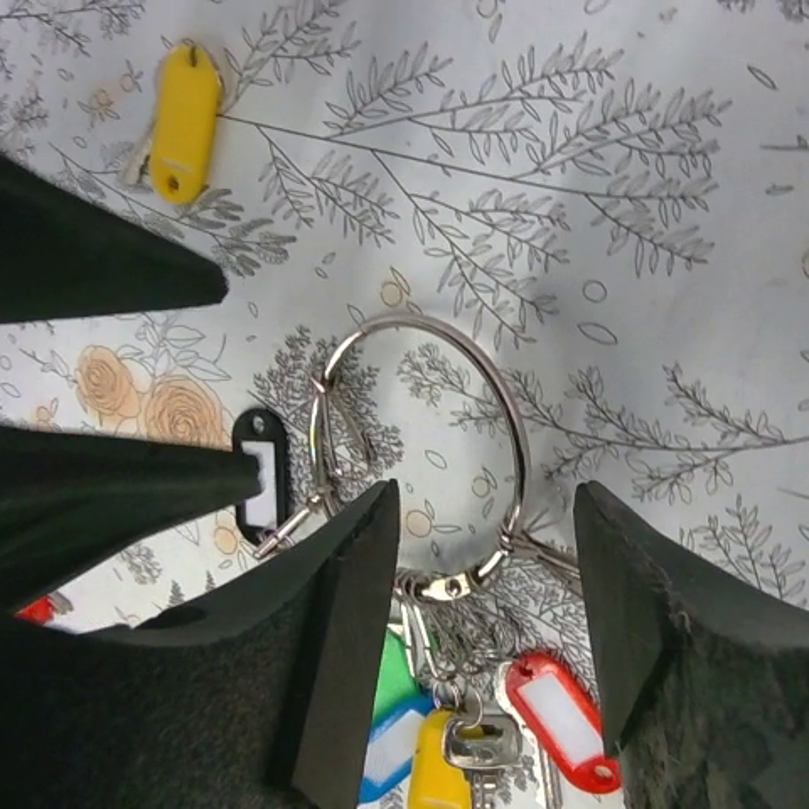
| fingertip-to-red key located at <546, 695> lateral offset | 0.7 inches to the right |
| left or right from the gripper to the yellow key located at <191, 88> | left |
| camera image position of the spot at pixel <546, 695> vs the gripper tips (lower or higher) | lower |
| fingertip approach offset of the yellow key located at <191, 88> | 5.1 inches |
